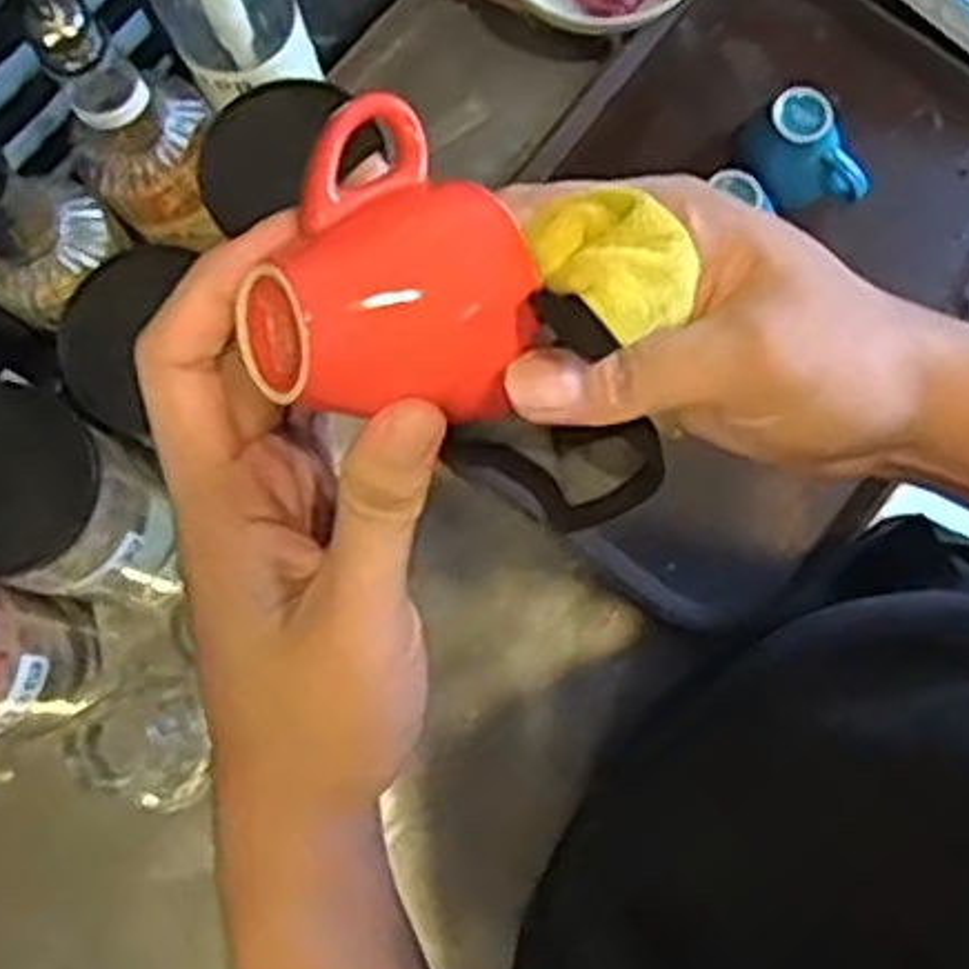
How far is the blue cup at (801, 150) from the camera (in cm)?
76.7
